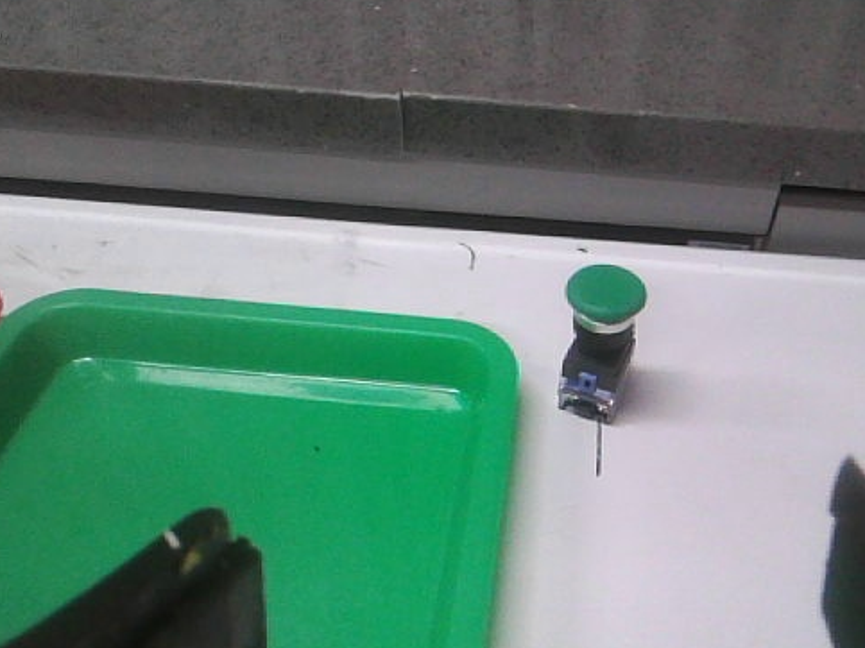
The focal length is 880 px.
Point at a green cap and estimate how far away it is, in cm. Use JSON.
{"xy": [606, 292], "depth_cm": 40.9}
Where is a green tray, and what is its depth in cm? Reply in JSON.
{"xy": [348, 435], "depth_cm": 43.3}
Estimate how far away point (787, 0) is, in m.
0.619
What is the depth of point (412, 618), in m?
0.361
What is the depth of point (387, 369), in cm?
45.6
